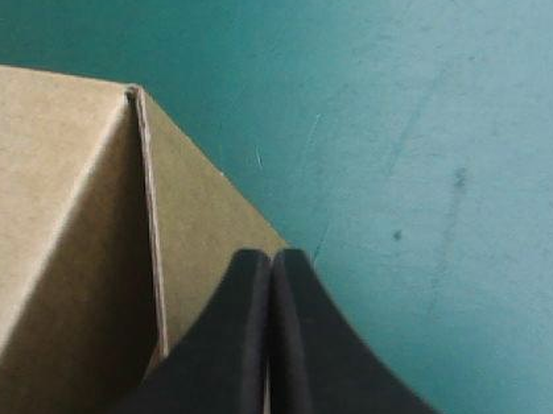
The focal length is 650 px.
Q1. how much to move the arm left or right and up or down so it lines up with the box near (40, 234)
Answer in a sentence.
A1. Correction is 1.5 inches to the left and 0.7 inches up.

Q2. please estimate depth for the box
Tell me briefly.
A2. Roughly 4.3 inches.

